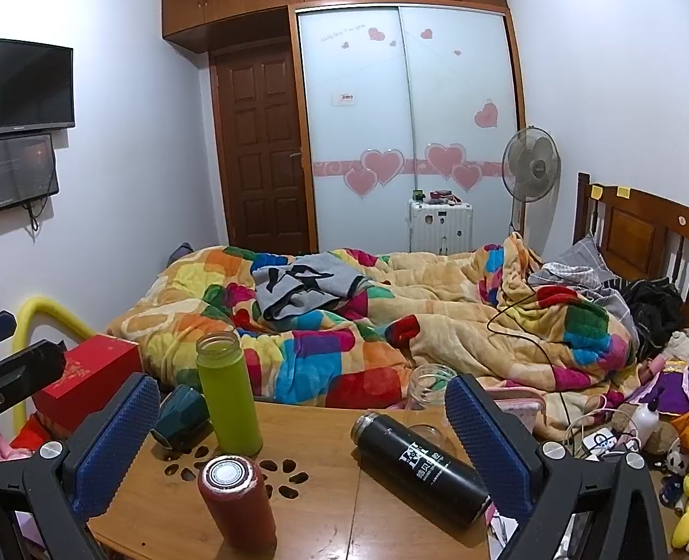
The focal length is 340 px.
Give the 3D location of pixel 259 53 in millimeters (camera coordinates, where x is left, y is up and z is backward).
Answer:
(682, 2020, -2478)

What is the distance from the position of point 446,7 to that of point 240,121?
79.14 inches

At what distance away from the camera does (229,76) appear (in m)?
2.563

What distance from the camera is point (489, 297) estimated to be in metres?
1.028

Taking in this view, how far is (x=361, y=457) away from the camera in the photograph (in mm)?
433

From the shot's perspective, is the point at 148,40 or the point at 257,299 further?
the point at 148,40

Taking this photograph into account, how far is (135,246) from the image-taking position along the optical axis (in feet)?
5.983

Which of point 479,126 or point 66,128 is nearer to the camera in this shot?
point 66,128

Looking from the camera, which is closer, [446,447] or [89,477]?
[89,477]

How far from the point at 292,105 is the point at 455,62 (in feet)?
4.666

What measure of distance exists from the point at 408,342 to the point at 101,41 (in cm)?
222.2

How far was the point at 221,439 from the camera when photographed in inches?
16.29

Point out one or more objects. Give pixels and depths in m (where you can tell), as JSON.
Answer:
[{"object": "small wooden table", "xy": [362, 550], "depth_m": 0.291}, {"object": "dark teal cup", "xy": [180, 418], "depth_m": 0.424}, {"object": "green cup", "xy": [227, 393], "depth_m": 0.383}, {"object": "black cup", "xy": [420, 467], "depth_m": 0.348}, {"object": "red cup", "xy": [238, 500], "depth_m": 0.236}, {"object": "clear glass cup", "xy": [425, 393]}]

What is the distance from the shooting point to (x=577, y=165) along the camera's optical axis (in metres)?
1.454

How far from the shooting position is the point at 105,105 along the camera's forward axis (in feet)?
4.605

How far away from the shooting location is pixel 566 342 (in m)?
0.733

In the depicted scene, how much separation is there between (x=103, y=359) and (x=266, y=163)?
2.550 m

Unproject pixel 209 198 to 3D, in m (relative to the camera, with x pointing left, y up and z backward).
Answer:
(1.215, 0.748, -2.864)
